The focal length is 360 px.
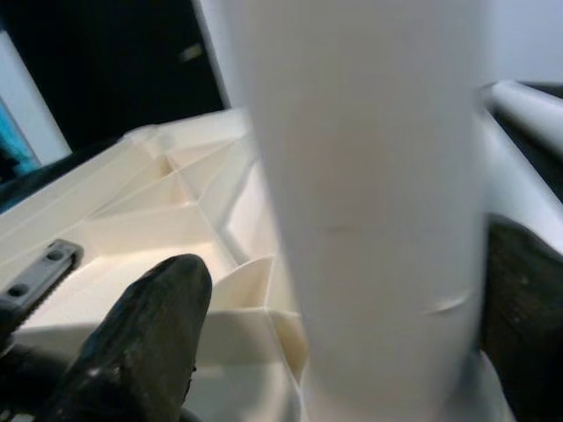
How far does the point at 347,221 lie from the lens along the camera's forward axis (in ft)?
0.197

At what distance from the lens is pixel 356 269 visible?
6.4 cm

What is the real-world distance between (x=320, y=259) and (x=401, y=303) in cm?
1.7

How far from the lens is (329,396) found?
0.087m

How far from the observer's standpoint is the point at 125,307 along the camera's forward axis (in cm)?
6.9

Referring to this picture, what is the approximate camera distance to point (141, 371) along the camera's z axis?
0.059 metres

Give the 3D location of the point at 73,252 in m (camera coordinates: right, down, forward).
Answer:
(-0.076, 0.016, 0.128)

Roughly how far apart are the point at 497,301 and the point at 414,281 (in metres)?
0.019

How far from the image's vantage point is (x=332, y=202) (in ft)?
0.196

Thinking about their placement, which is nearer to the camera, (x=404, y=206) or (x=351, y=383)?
(x=404, y=206)

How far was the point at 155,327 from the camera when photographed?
66mm

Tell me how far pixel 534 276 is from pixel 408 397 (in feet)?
0.121

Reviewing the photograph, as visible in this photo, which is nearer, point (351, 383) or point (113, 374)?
point (113, 374)

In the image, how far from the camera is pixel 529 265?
66 millimetres

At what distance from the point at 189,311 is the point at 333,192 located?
0.145 ft

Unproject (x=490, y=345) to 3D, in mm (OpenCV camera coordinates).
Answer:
(42, 27, 71)

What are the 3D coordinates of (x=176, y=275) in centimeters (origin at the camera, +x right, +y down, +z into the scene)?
(-2.4, 1.6, 8.2)

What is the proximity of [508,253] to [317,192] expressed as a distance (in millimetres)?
41

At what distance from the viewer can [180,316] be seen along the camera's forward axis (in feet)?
0.248
